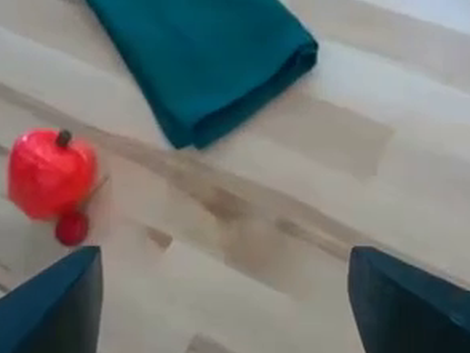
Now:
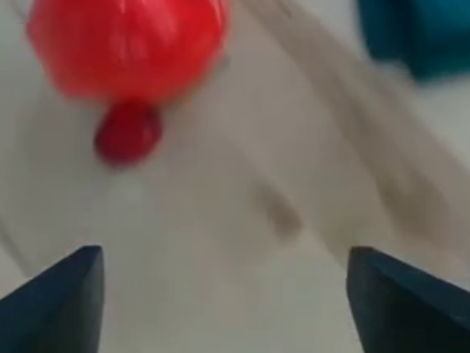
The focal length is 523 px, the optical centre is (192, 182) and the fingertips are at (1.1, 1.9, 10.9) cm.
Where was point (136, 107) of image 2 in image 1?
[71, 214]
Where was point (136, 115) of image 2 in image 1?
[71, 217]
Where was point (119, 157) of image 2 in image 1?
[70, 240]
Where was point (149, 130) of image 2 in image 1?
[82, 223]
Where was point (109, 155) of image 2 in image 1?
[66, 243]
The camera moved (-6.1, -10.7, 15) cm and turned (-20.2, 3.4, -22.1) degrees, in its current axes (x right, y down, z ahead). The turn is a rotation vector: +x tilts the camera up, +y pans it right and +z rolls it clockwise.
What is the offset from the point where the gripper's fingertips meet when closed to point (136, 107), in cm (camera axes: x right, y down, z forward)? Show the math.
In image 1: (71, 214)
Lens distortion: small
With the camera's turn undone = (71, 214) rotated by (20.2, -3.4, 22.1) degrees = (64, -31)
Disparity in y = -31 - 107 = -138 px
Pixels from centre = -31 - 182 = -213 px
Depth = (focal length · move down - pixels from centre · move ahead) / disparity = (523 · (-10.7) - (-213) · 15) / (-138) = (-5596.1 - (-3195)) / (-138) = -2401.1 / (-138) = 17.4 cm
Right of the camera = (x - centre x) · depth / focal length = (136 - 192) · 17.4 / 523 = -1.9 cm
Down from the camera = (y - centre y) · depth / focal length = (107 - 182) · 17.4 / 523 = -2.5 cm
Offset = (right, down, depth) - fingertips = (-1.9, -2.5, 17.4) - (1.1, 1.9, 10.9) = (-3.0, -4.4, 6.5) cm
Is that point where the fingertips would close? no
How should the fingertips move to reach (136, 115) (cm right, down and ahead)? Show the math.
In image 1: (71, 217)
Lens distortion: small
With the camera's turn undone = (71, 217) rotated by (20.2, -3.4, 22.1) degrees = (63, -27)
Disparity in y = -27 - 115 = -142 px
Pixels from centre = -27 - 182 = -209 px
Depth = (focal length · move down - pixels from centre · move ahead) / disparity = (523 · (-10.7) - (-209) · 15) / (-142) = (-5596.1 - (-3135)) / (-142) = -2461.1 / (-142) = 17.3 cm
Right of the camera = (x - centre x) · depth / focal length = (136 - 192) · 17.3 / 523 = -1.9 cm
Down from the camera = (y - centre y) · depth / focal length = (115 - 182) · 17.3 / 523 = -2.2 cm
Offset = (right, down, depth) - fingertips = (-1.9, -2.2, 17.3) - (1.1, 1.9, 10.9) = (-3.0, -4.1, 6.4) cm
Is that point where the fingertips would close? no
